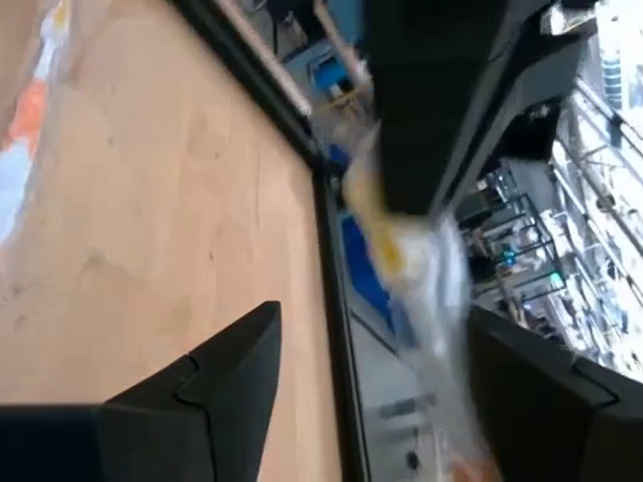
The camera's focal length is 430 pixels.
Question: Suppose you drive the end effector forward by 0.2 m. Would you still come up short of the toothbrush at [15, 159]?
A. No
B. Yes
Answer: A. No

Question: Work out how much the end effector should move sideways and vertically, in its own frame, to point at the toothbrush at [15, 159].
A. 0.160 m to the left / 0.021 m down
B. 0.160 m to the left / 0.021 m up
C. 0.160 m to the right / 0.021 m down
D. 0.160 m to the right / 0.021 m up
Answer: B. 0.160 m to the left / 0.021 m up

